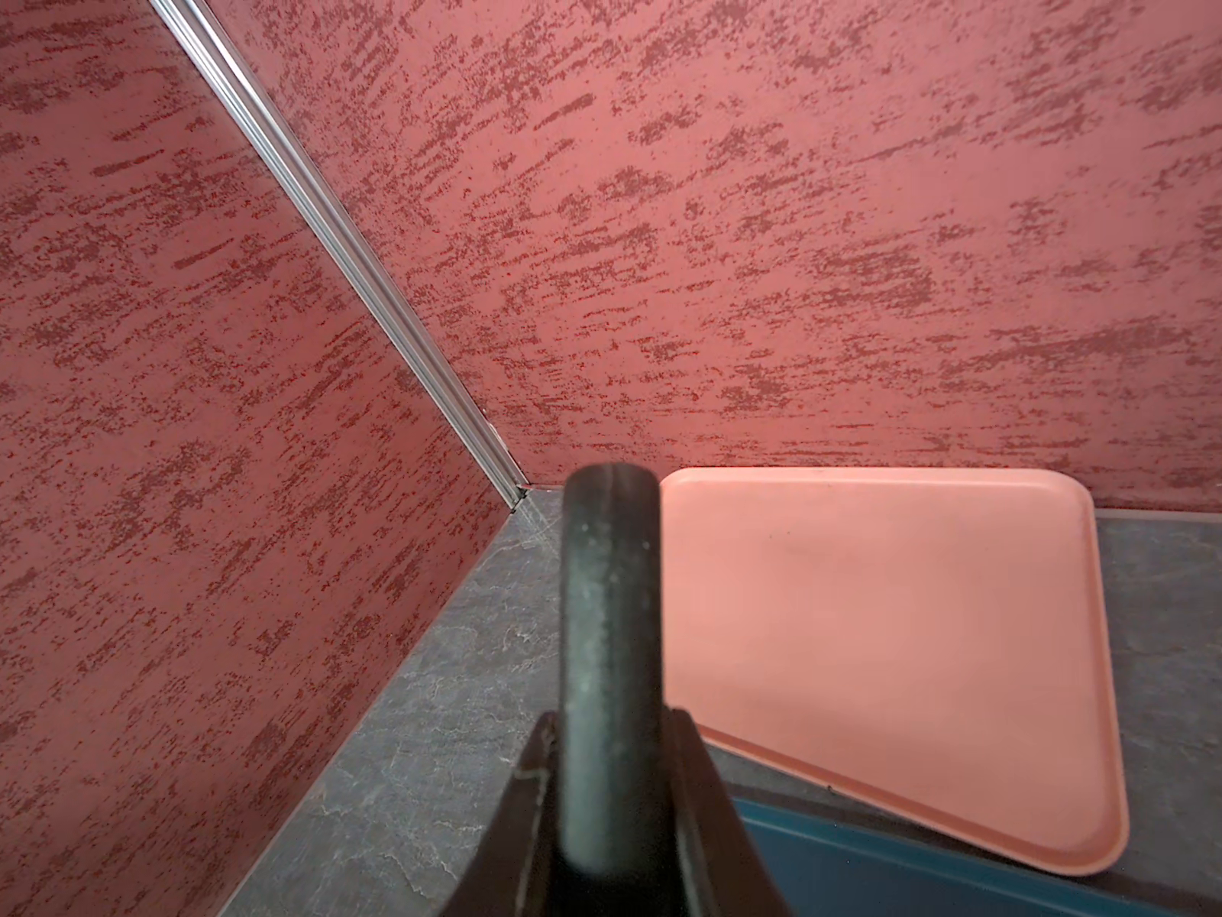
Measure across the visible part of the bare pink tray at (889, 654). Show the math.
True size ≈ 26.5 cm
Opposite edges: (895, 469), (895, 812)
Size in the image = 812 - 469 = 343 px
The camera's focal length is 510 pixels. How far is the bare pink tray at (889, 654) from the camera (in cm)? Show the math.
Depth = focal length × true size / size in the image = 510 × 26.5 / 343 = 39.4 cm
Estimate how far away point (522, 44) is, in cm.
38.5
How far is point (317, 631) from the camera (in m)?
0.608
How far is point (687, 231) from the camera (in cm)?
41.9
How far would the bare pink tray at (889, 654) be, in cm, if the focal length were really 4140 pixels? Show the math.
Depth = focal length × true size / size in the image = 4140 × 26.5 / 343 = 319.9 cm
